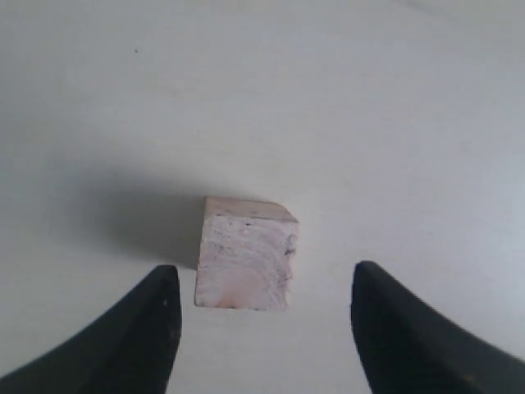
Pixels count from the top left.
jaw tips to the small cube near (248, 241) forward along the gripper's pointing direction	1.6in
